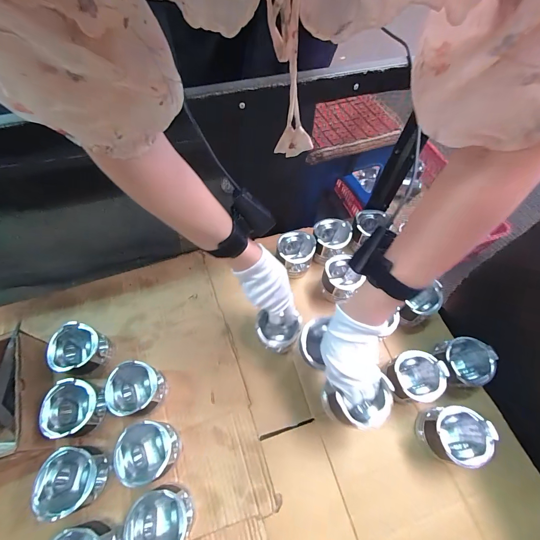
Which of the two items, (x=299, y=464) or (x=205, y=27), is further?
(x=299, y=464)

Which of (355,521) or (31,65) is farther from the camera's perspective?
(355,521)

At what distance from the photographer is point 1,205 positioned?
1.015 metres

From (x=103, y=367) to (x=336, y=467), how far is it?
1.510ft

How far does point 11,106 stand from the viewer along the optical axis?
7.60 inches

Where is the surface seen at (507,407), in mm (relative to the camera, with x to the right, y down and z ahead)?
(446, 257, 534)

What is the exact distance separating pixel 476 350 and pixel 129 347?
2.146 ft

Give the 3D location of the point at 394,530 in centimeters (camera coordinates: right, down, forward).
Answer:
(19.0, 39.6, 43.3)

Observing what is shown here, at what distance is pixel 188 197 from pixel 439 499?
23.47 inches

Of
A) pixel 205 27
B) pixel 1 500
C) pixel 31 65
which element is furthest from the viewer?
pixel 1 500

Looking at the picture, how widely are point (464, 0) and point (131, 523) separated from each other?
615 mm

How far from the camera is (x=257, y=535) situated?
0.429 meters

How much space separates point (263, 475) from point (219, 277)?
15.20 inches

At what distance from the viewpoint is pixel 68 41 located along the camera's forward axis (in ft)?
0.576

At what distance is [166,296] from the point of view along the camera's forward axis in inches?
24.61

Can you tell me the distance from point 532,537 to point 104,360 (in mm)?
762

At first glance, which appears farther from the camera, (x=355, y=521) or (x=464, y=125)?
(x=355, y=521)

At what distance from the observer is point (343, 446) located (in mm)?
493

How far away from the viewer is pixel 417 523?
0.437 metres

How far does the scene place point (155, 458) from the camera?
46.3cm

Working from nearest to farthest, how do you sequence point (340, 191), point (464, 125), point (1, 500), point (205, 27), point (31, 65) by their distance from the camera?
point (31, 65) → point (464, 125) → point (205, 27) → point (1, 500) → point (340, 191)

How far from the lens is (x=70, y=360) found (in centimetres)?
51.5

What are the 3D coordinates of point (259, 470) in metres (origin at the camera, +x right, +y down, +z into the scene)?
(-0.017, 0.333, 0.474)
